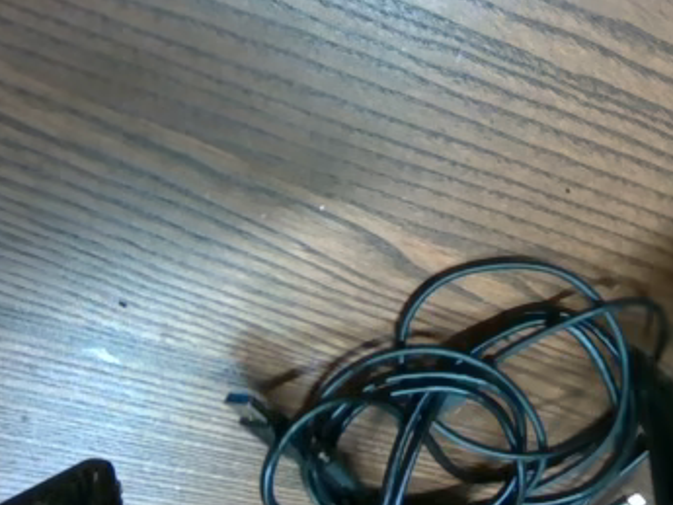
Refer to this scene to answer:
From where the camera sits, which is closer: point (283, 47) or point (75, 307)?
point (283, 47)

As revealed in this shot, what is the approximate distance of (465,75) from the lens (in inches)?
8.23

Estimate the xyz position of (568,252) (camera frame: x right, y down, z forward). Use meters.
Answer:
(0.095, 0.000, 0.248)

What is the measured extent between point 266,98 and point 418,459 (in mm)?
173

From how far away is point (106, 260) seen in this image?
0.216 meters

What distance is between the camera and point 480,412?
278mm

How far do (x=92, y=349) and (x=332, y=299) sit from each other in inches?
3.26

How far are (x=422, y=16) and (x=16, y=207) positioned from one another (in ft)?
0.443

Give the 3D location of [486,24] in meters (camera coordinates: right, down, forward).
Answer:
(0.049, -0.074, 0.203)

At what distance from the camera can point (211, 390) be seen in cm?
24.6

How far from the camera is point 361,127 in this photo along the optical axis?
0.692ft

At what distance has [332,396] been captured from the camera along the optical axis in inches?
10.05

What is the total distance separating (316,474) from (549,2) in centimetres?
20.4

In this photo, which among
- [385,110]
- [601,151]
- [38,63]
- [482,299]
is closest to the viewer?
[38,63]

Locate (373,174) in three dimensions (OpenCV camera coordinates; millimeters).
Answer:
(13, -27, 219)

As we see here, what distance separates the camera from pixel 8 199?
0.666 feet

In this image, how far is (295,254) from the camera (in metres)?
0.227

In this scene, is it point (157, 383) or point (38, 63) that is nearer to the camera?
point (38, 63)

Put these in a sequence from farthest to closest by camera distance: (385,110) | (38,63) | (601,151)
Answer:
1. (601,151)
2. (385,110)
3. (38,63)

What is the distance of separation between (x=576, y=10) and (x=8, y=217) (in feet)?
0.624

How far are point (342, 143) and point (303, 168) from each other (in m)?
0.015

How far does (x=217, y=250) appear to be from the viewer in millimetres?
221
